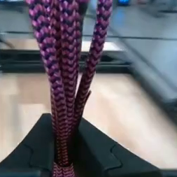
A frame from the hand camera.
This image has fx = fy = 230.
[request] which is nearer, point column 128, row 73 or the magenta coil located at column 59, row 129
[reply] magenta coil located at column 59, row 129
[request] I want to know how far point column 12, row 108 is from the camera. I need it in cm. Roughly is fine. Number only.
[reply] 37
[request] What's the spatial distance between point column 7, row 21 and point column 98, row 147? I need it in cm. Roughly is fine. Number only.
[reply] 319
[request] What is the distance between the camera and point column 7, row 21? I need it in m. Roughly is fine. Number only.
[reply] 2.92
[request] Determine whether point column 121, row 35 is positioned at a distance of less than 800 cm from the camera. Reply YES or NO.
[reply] YES
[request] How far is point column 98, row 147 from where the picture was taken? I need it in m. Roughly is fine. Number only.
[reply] 0.07
